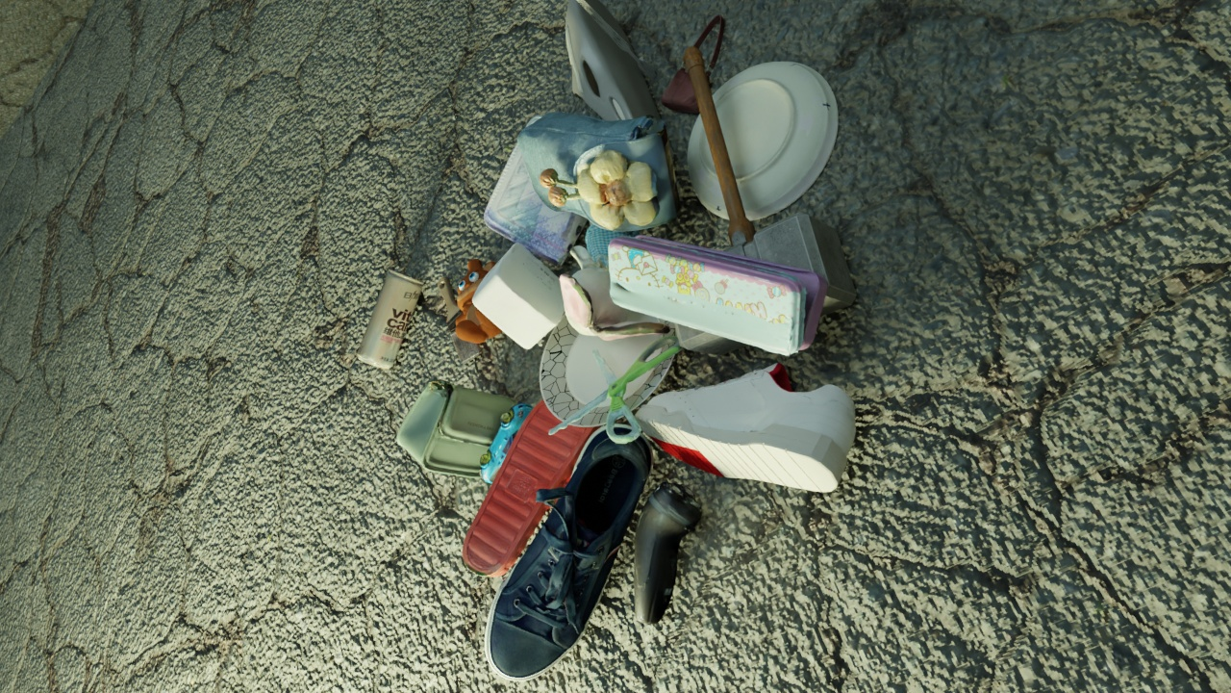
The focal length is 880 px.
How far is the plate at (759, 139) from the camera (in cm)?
94.5
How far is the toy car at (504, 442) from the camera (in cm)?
105.6
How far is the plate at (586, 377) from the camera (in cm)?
99.3
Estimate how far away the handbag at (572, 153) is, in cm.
95.5
